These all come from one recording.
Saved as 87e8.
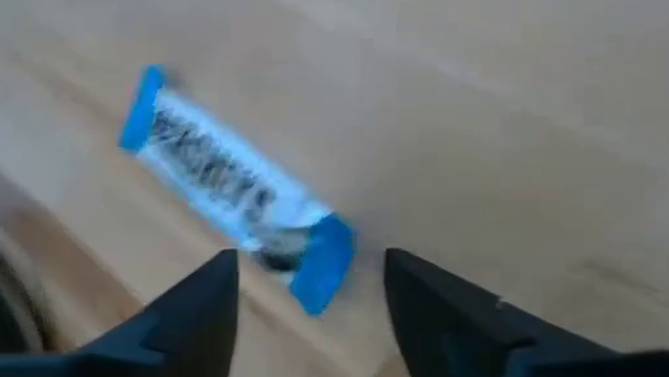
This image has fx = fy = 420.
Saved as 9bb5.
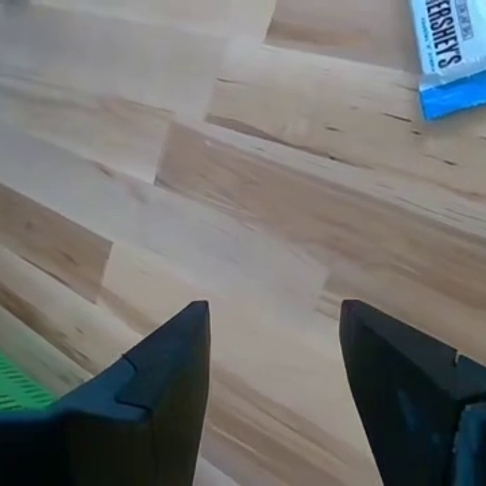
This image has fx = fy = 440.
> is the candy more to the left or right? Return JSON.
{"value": "right"}
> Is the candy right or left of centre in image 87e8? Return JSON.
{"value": "left"}
